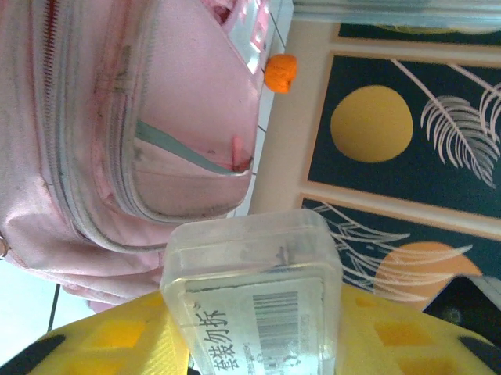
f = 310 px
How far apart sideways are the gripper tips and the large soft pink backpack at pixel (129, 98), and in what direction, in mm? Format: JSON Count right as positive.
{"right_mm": -61}
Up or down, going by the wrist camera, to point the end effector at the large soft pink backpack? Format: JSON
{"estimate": "up"}
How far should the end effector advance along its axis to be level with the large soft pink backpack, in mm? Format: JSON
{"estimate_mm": 86}
